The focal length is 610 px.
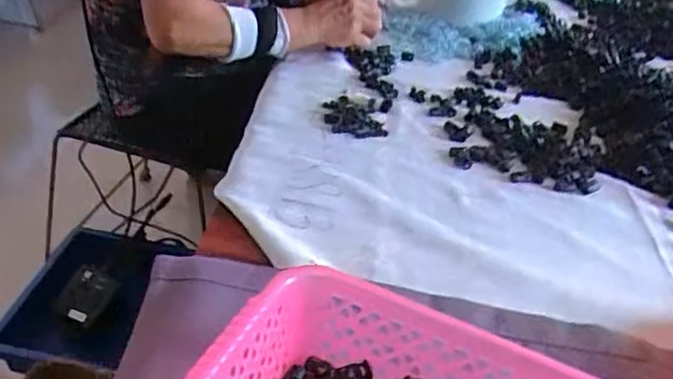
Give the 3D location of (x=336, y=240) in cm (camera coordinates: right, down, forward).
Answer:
(-0.1, 4.9, 59.1)

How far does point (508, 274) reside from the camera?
22.30 inches

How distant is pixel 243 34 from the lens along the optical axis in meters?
0.816

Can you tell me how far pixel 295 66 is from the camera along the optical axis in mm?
875

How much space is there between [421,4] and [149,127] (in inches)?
20.16

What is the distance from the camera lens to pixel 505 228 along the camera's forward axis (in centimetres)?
62.6

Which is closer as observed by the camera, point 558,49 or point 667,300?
point 667,300

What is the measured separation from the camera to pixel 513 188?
691mm

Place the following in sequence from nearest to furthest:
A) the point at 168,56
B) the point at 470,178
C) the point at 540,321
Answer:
the point at 540,321
the point at 470,178
the point at 168,56

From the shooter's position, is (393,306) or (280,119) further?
(280,119)

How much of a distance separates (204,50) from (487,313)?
508 millimetres

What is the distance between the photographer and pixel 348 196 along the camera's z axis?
2.113ft

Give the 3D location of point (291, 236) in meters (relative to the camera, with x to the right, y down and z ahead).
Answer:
(-0.044, 0.045, 0.579)

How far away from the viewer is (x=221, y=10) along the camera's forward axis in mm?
799

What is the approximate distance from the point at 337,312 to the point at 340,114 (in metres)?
0.378

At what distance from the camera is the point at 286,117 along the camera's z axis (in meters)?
0.747

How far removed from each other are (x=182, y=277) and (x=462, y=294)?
0.239m

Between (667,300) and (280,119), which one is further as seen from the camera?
(280,119)

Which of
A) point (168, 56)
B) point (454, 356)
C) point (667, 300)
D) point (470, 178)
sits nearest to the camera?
point (454, 356)

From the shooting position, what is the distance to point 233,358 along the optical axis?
373 millimetres

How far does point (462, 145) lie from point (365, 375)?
1.256 feet

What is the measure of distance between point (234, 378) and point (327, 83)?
53.3 centimetres

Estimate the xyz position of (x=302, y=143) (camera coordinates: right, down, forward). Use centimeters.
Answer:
(-3.9, -5.3, 69.7)
